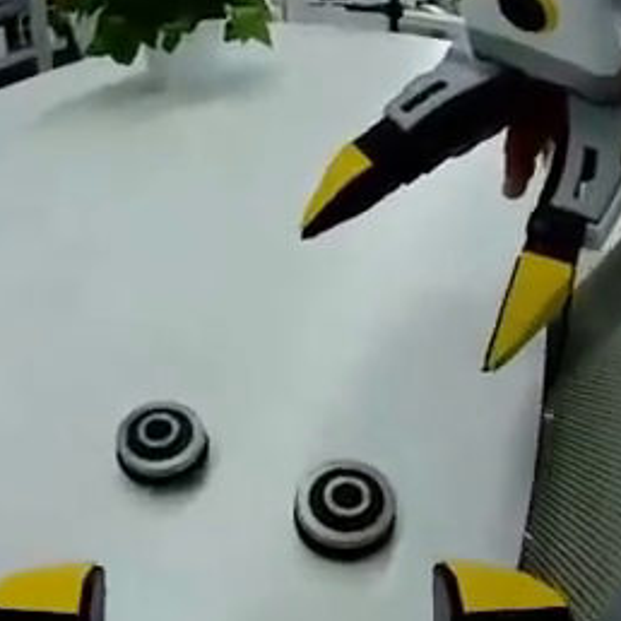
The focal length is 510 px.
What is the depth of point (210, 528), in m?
0.21
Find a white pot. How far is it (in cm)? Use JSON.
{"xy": [193, 61], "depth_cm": 77.2}
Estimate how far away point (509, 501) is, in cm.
21.9
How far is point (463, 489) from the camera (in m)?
0.23
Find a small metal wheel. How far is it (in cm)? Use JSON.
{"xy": [342, 509], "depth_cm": 19.5}
